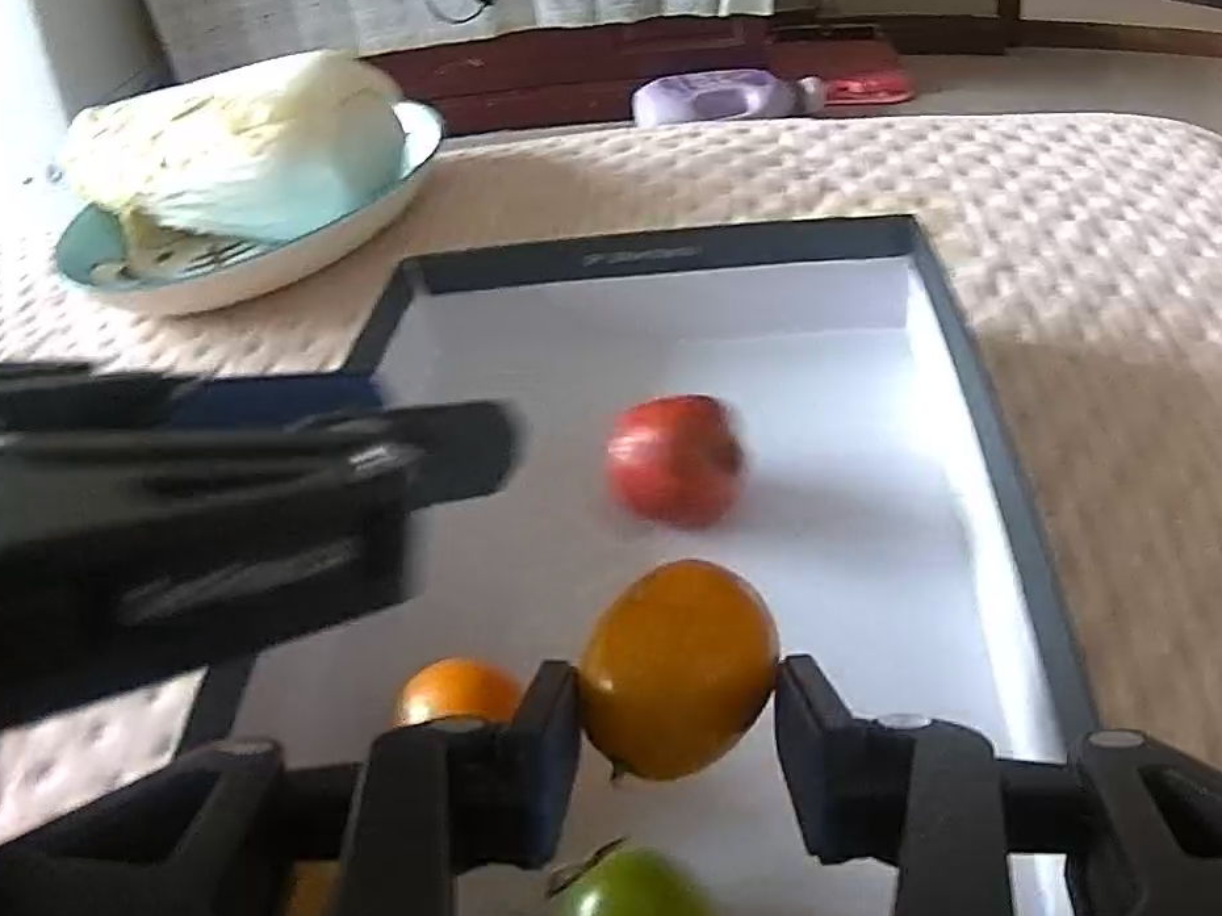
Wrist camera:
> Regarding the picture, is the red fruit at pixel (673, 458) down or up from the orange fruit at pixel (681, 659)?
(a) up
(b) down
a
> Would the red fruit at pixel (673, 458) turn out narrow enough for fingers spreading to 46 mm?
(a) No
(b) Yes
b
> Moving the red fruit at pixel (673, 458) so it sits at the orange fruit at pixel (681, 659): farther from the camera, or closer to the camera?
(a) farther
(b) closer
b
